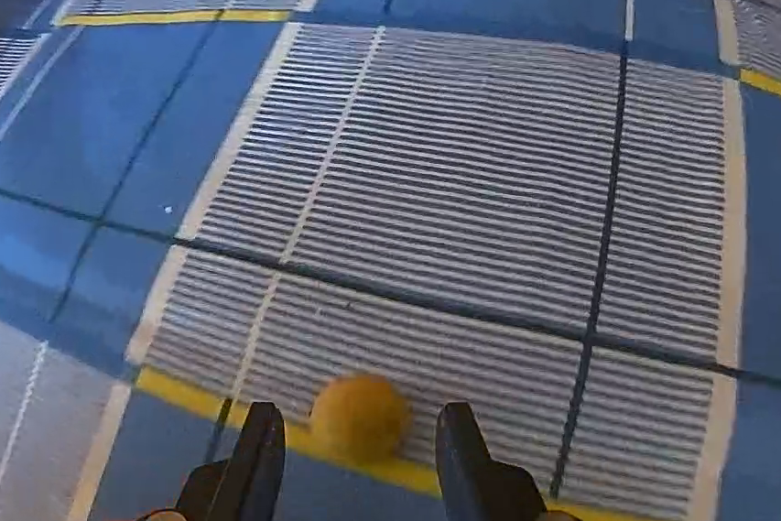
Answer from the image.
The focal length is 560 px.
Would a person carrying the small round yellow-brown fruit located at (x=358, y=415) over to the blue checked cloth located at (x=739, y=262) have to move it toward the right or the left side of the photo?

right

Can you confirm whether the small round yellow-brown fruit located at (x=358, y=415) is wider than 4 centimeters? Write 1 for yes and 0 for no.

0

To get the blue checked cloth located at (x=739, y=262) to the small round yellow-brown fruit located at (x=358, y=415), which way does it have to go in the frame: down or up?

down

